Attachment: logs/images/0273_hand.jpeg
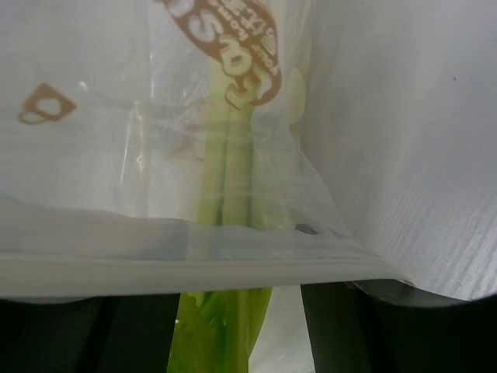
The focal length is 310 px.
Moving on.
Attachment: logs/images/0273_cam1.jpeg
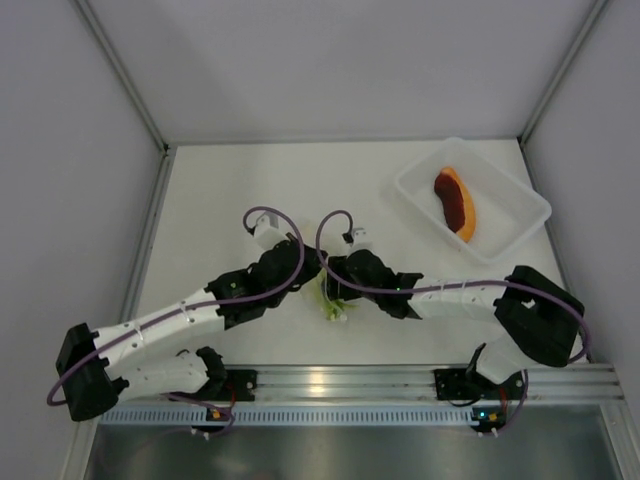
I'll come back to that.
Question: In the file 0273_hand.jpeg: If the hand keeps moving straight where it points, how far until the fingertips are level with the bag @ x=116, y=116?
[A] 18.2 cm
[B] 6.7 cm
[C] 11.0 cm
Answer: C

